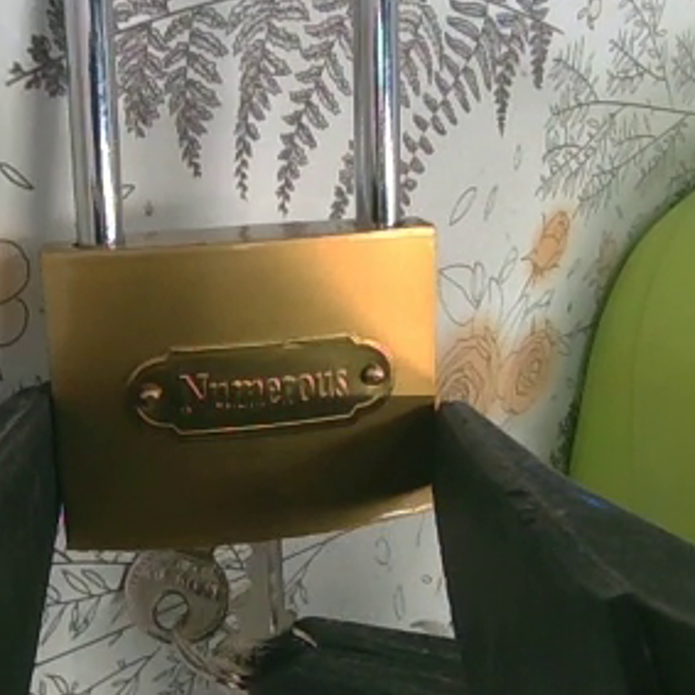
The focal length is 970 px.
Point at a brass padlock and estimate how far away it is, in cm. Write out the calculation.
Pixel: (244, 369)
Edges: (73, 139), (399, 112)
Size in the image = sqrt((399 - 73)^2 + (139 - 112)^2) = 327 px
Physical size: about 4.6 cm
Distance from the camera = focal length * physical size / size in the image = 970 * 4.6 / 327 = 13.6 cm
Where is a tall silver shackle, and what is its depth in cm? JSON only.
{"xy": [92, 114], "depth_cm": 13.2}
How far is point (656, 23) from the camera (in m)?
0.289
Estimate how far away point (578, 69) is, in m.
0.259
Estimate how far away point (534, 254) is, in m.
0.268
